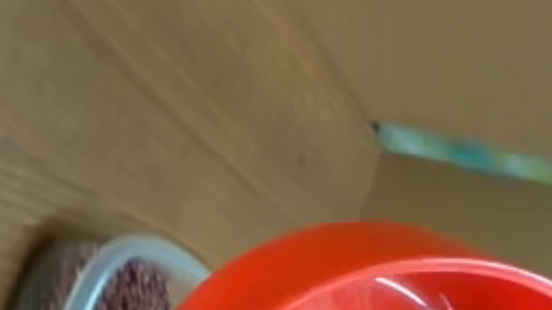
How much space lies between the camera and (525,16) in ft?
1.887

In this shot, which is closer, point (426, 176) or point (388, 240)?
point (388, 240)

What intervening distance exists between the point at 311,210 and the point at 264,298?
722 mm

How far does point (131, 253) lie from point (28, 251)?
0.077 meters

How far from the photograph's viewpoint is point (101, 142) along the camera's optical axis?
1.562ft

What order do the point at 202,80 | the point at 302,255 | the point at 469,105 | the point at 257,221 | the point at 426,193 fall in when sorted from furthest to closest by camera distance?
the point at 426,193
the point at 469,105
the point at 257,221
the point at 202,80
the point at 302,255

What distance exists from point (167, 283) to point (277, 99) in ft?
0.780

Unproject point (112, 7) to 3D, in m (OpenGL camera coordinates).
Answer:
(-0.111, 0.100, -0.456)

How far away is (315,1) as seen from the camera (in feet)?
2.157

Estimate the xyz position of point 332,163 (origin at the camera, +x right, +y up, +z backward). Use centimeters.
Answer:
(6.2, -0.9, -83.3)

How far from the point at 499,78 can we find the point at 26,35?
455 millimetres

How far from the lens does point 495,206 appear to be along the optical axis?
87.0cm

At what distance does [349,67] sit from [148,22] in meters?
0.327

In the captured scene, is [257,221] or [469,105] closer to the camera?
[257,221]

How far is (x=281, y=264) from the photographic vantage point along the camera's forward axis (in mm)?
95

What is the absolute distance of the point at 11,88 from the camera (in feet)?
1.301

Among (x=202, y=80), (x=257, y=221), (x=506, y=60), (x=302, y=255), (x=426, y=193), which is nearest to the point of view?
(x=302, y=255)

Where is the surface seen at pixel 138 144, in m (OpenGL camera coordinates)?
(-0.104, 0.008, -0.513)

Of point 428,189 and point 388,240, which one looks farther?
point 428,189

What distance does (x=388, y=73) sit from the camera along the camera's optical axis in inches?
29.89

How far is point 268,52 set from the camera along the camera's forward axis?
2.134 ft

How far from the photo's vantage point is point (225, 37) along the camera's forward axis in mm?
584

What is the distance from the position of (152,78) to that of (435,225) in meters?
0.493
